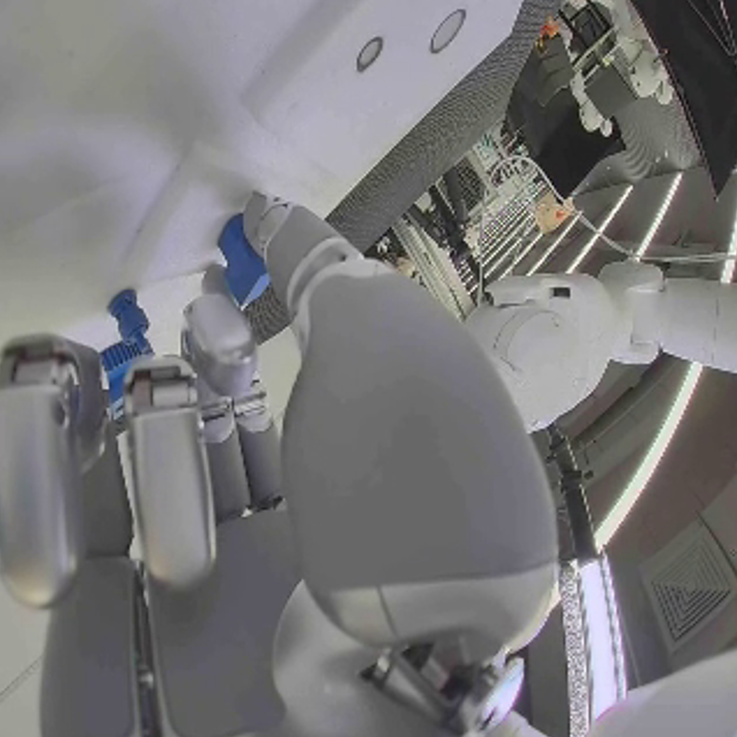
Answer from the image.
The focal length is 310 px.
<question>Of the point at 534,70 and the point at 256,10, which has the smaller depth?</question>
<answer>the point at 256,10</answer>
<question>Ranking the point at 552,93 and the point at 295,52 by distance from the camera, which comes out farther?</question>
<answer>the point at 552,93</answer>
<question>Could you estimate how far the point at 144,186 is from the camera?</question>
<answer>~0.072 meters</answer>
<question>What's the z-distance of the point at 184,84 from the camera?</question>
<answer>~0.055 meters</answer>
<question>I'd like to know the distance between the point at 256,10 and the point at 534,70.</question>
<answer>~2.169 meters</answer>
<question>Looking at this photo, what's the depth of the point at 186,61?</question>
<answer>~0.050 meters</answer>
